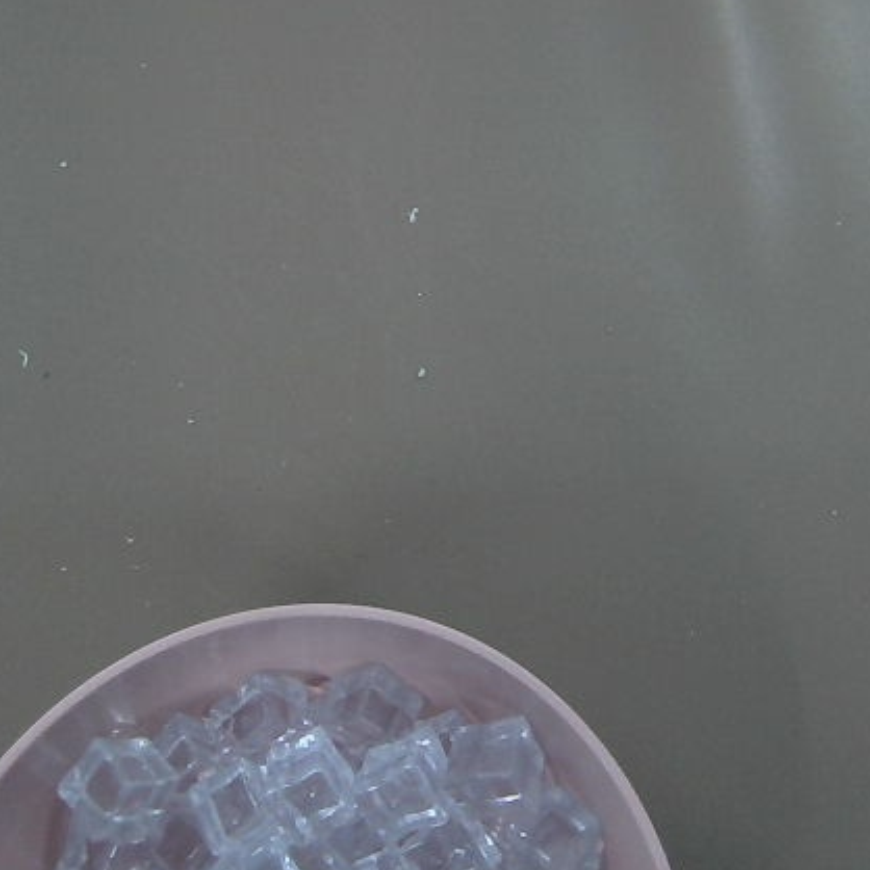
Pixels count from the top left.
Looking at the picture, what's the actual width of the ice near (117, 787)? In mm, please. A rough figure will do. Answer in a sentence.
In reality, the ice near (117, 787) is 29 mm wide.
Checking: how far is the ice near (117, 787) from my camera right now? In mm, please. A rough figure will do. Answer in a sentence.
From the lens, the ice near (117, 787) is about 281 mm away.
